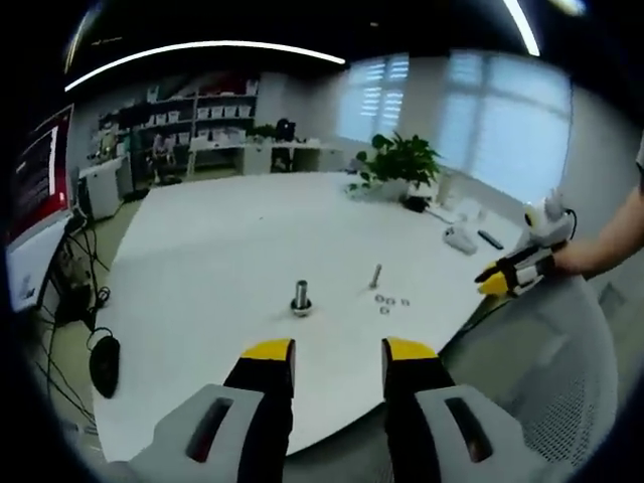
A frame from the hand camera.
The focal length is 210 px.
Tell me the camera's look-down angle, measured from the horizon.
30 deg.
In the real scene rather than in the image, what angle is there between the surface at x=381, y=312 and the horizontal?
0 deg.
